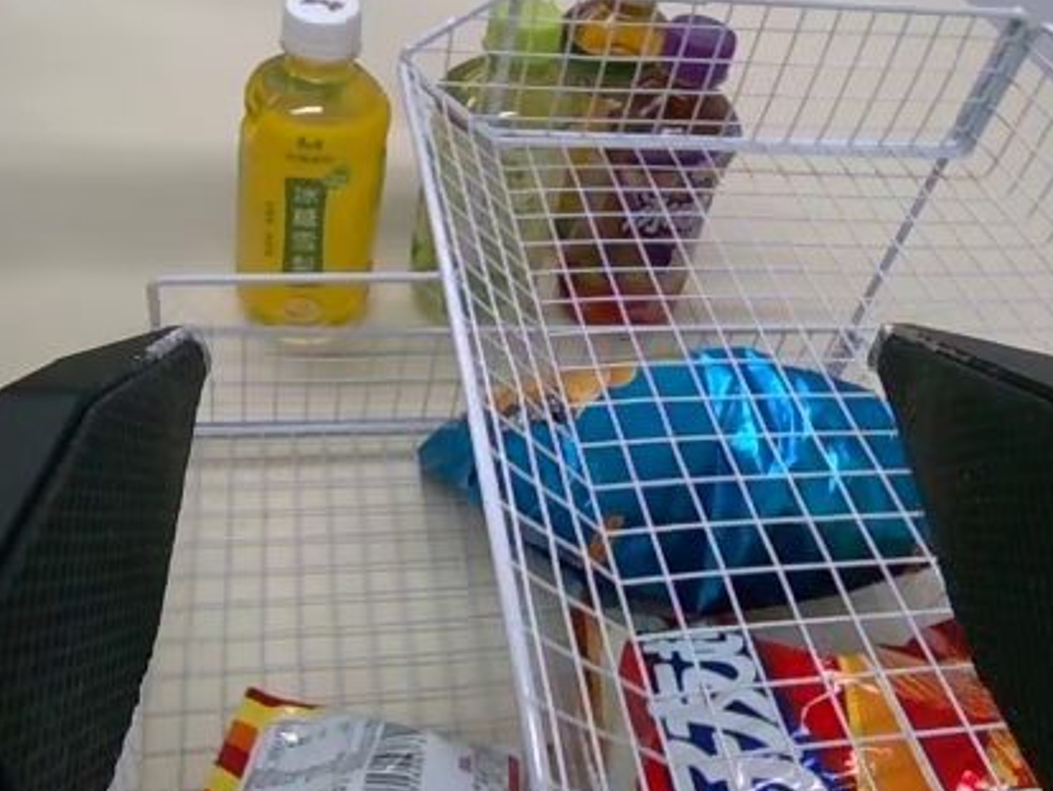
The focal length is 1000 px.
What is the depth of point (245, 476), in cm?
37.4
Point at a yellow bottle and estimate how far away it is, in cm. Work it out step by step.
Pixel: (319, 113)
Endpoints: (239, 151), (386, 165)
Apparent size = √((386 − 239)² + (165 − 151)²) = 148 px
Actual size ≈ 5.6 cm
Depth = focal length × actual size / apparent size = 1000 × 5.6 / 148 = 37.8 cm
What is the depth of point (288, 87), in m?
0.37
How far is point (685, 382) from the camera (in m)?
0.30
